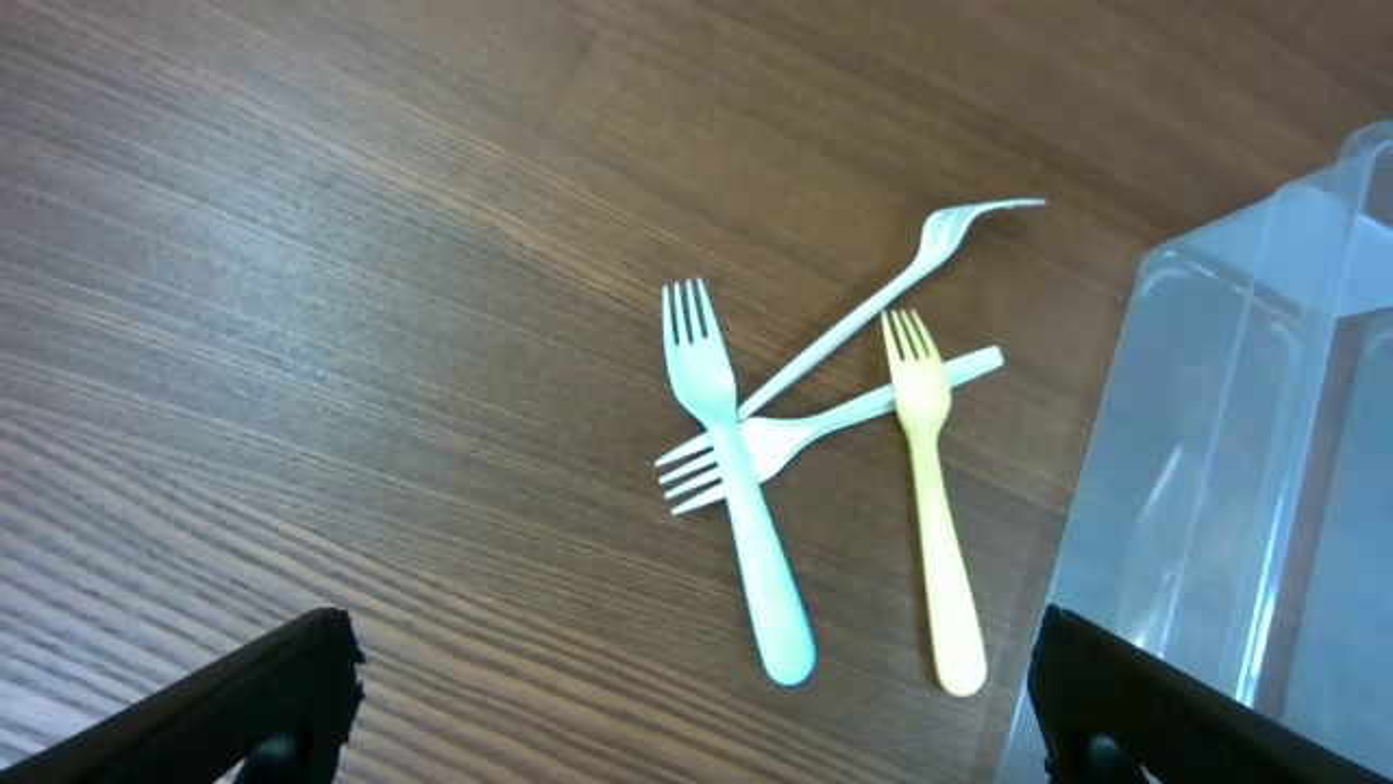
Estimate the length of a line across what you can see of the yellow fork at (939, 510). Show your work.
True size: about 15.8 cm
Edge pixels: (909, 311), (968, 694)
Apparent size = sqrt((968 - 909)^2 + (694 - 311)^2) = 388 px
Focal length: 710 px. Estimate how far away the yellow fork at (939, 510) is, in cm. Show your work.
Distance from the camera = focal length * true size / apparent size = 710 * 15.8 / 388 = 28.9 cm
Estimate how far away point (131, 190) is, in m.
0.242
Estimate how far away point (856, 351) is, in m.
0.296
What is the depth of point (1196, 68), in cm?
36.2
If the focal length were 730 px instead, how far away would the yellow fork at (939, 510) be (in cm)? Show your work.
Distance from the camera = focal length * true size / apparent size = 730 * 15.8 / 388 = 29.7 cm
